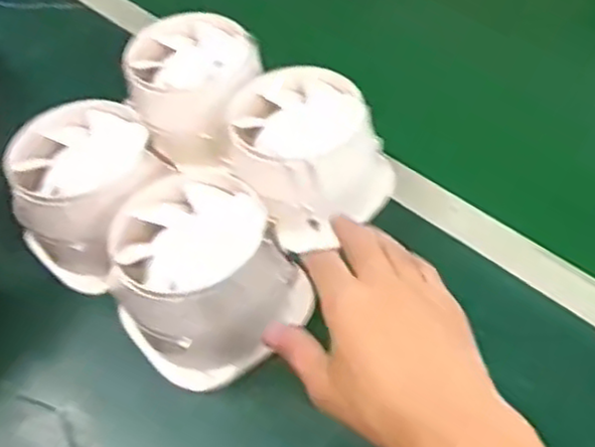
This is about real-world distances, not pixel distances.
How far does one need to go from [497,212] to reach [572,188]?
0.13 metres

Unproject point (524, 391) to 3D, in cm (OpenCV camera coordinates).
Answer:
(17.6, 13.0, 54.2)

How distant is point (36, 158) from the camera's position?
63.3 cm

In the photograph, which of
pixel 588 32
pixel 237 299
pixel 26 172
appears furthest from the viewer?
pixel 588 32

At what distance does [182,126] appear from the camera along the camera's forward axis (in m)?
0.68

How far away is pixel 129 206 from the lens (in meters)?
0.56

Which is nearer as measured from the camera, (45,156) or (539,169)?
(45,156)

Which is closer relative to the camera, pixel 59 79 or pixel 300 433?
pixel 300 433

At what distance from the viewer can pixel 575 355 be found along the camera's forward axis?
0.54 m

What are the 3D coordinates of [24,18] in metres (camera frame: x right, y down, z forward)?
(-0.339, -0.258, 0.925)

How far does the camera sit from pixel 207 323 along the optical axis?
0.52 metres

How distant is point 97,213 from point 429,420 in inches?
14.38

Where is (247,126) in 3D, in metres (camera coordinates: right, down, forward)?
(-0.043, -0.086, 0.633)

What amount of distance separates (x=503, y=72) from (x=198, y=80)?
23.93 inches

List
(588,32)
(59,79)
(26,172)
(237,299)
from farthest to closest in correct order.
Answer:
(588,32), (59,79), (26,172), (237,299)

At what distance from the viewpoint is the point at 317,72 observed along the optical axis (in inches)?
25.00

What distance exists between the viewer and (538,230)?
3.647ft

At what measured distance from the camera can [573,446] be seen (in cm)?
51.1

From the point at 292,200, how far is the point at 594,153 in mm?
671

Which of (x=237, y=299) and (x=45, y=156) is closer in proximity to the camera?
(x=237, y=299)

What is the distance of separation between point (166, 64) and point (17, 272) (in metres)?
0.24

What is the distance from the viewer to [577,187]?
42.29 inches

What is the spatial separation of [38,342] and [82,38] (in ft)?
1.46
